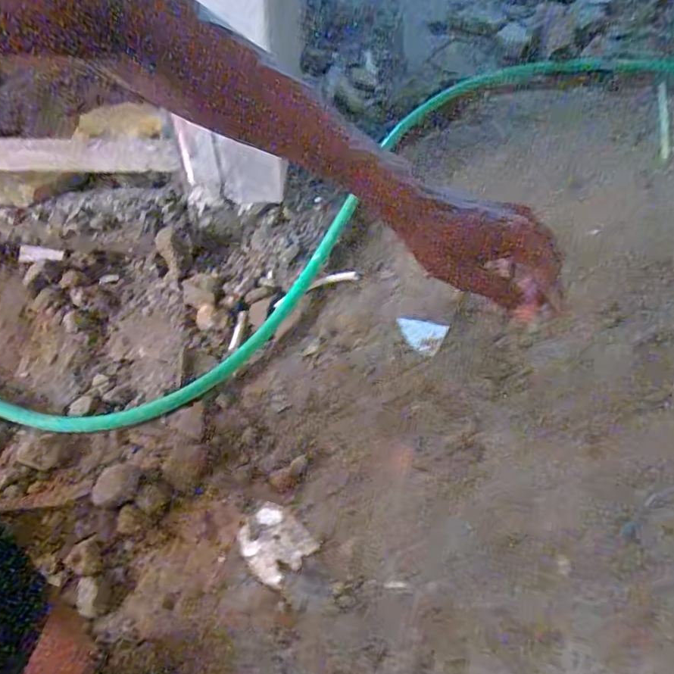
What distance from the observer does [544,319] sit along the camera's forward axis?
71.0cm

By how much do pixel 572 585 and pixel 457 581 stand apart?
11.6 cm

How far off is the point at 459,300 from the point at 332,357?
7.60 inches

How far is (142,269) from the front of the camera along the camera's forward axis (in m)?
0.816

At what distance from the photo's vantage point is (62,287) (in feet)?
2.648

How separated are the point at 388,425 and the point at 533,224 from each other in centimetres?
31.1

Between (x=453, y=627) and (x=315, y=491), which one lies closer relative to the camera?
(x=453, y=627)

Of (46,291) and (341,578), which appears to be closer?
(341,578)

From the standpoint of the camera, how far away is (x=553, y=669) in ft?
1.651

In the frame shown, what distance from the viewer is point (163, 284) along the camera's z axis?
2.615ft

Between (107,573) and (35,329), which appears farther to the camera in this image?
(35,329)

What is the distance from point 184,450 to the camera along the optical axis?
0.652m

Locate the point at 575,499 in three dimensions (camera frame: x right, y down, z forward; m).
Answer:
(0.267, 0.181, 0.589)

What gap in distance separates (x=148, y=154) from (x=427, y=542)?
2.081 ft

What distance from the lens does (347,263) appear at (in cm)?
76.6

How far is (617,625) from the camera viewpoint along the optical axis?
52.2cm

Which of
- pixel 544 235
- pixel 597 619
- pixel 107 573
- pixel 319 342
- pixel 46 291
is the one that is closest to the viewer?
pixel 597 619

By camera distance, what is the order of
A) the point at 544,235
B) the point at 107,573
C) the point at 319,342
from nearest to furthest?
the point at 107,573 → the point at 544,235 → the point at 319,342

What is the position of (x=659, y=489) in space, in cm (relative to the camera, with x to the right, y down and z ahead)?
(36.2, 17.1, 59.4)

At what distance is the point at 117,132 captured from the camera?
71.7cm

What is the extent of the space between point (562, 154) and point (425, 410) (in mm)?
338

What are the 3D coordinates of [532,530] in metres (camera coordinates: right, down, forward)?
(0.214, 0.211, 0.577)

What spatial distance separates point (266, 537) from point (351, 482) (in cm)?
11.6
